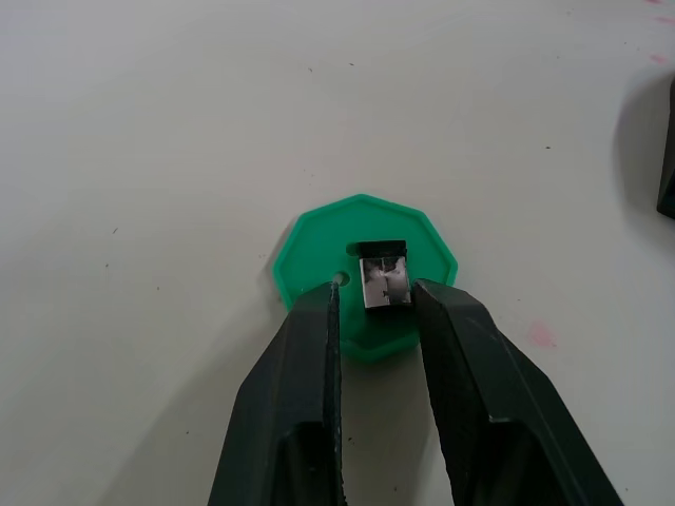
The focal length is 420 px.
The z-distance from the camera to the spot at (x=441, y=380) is 3.1 inches.
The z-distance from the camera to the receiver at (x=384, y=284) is 4.2 inches.
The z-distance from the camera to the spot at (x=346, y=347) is 4.0 inches.
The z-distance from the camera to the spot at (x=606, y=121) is 6.0 inches.
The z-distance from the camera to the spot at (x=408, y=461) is 3.5 inches.
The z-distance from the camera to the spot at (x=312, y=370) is 2.5 inches.
